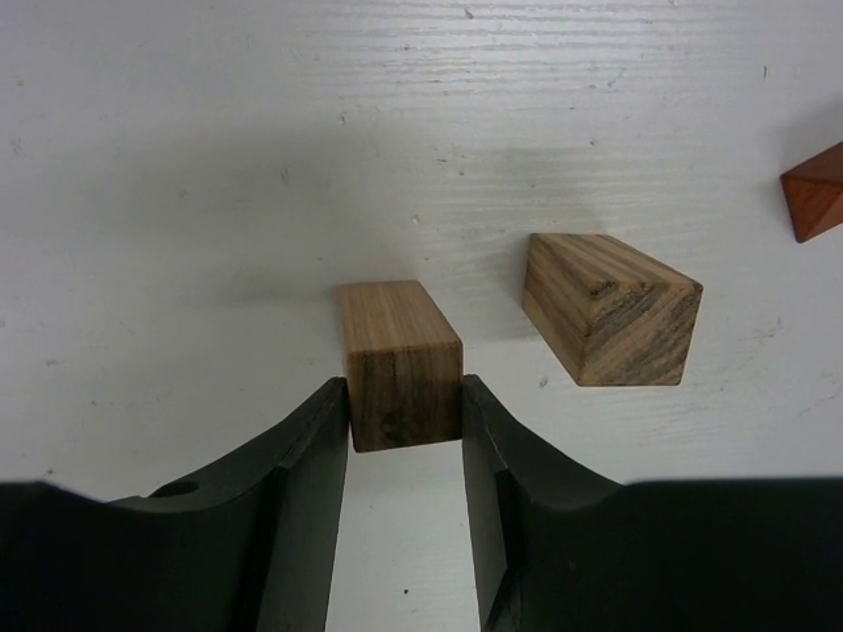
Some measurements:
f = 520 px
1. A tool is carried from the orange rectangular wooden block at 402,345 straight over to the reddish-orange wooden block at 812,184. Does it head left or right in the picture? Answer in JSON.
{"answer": "right"}
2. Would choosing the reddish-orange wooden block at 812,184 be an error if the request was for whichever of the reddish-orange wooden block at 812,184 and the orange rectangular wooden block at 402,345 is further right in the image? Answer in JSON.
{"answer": "no"}
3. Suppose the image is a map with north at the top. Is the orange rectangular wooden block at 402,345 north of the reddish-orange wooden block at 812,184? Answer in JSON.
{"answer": "no"}
